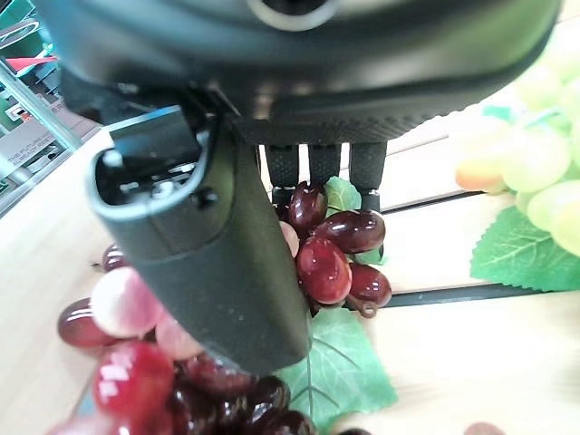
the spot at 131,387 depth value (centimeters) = 8.6
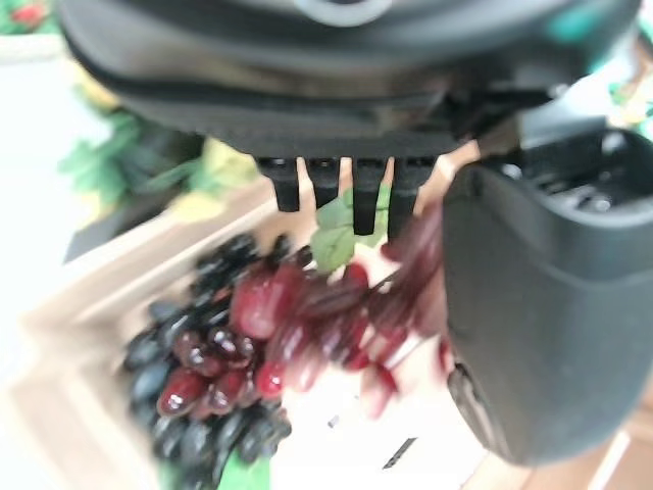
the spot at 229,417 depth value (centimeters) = 21.4
